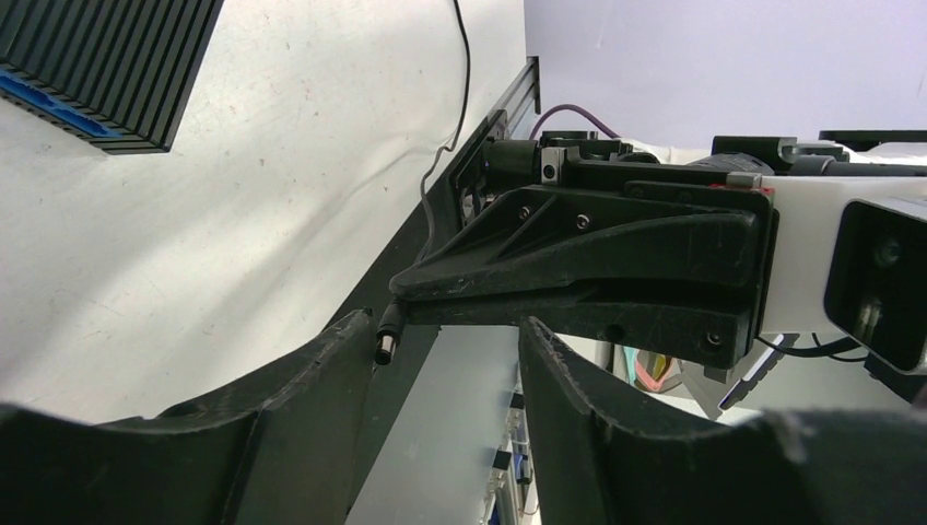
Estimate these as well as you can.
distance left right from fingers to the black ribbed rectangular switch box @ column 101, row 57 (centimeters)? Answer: Looks like 9.3 cm left.
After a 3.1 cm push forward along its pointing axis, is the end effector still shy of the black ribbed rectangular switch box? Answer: yes
